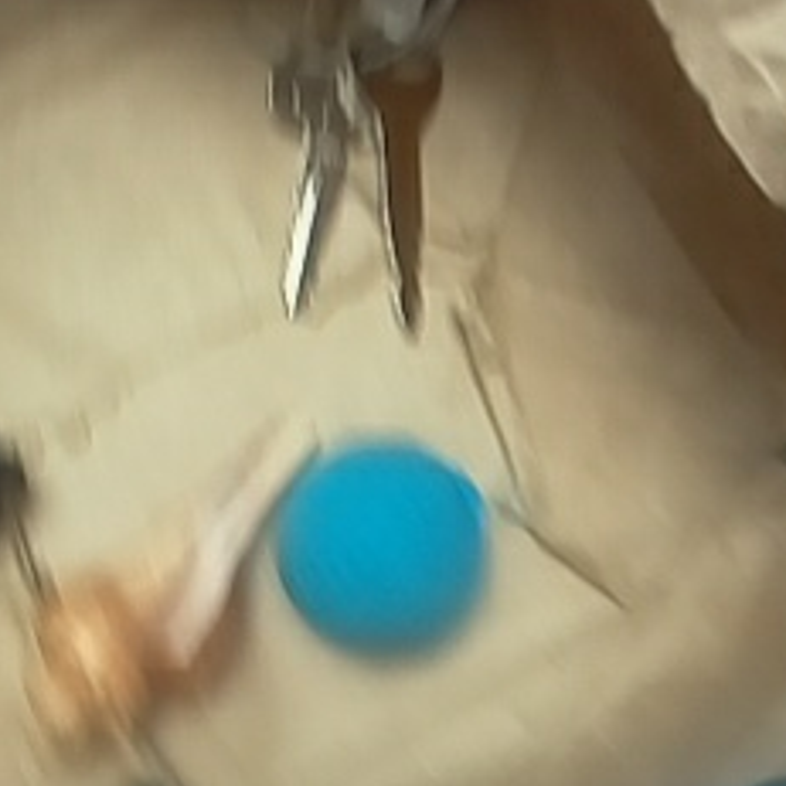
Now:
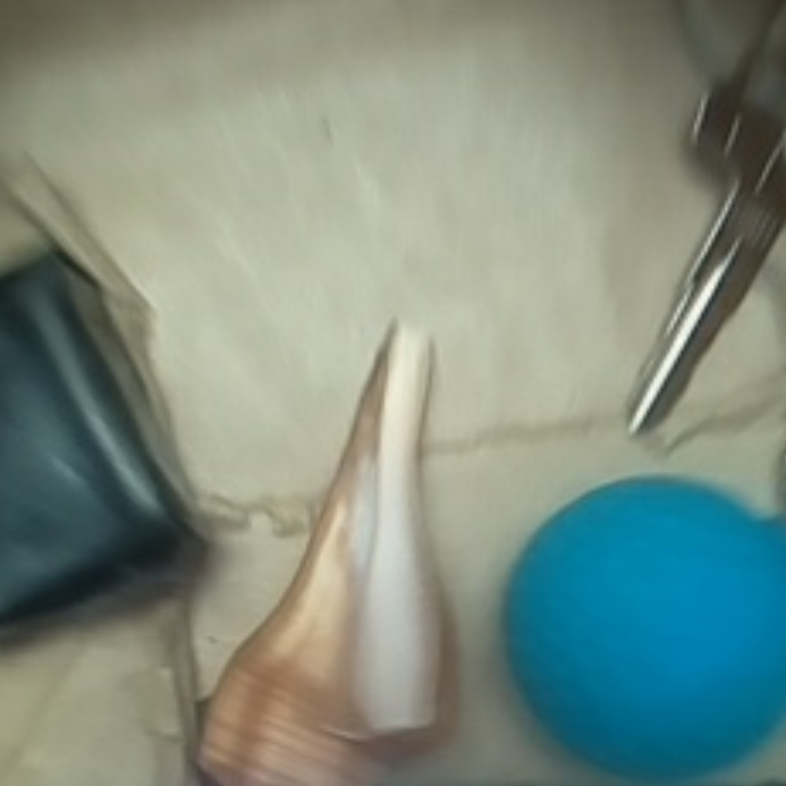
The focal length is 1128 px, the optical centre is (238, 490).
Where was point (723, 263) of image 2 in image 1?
[314, 182]
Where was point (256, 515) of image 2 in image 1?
[50, 432]
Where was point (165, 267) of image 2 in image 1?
out of view
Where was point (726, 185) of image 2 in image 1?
[302, 131]
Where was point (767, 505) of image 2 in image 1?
[391, 333]
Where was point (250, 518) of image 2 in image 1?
[46, 436]
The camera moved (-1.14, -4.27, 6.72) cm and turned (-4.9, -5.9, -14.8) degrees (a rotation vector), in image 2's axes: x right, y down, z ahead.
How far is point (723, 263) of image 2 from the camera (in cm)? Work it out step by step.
In image 1: (314, 182)
Lens distortion: small
Without the rotation = (314, 182) rotated by (4.9, 5.9, 14.8) degrees = (527, 117)
Disparity in x = 527 - 723 = -196 px
Pixels from centre = 527 - 238 = 289 px
Depth = (focal length × move right - pixels from centre × move ahead) / disparity = (1128 × (-1.14) - 289 × 6.72) / (-196) = (-1285.92 - 1942.08) / (-196) = -3228 / (-196) = 16.5 cm
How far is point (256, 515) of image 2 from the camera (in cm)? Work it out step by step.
In image 1: (50, 432)
Lens distortion: small
Without the rotation = (50, 432) rotated by (4.9, 5.9, 14.8) degrees = (199, 305)
Disparity in y = 305 - 515 = -210 px
Pixels from centre = 305 - 490 = -185 px
Depth = (focal length × move down - pixels from centre × move ahead) / disparity = (1128 × (-4.27) - (-185) × 6.72) / (-210) = (-4816.56 - (-1243.2)) / (-210) = -3573.36 / (-210) = 17.0 cm
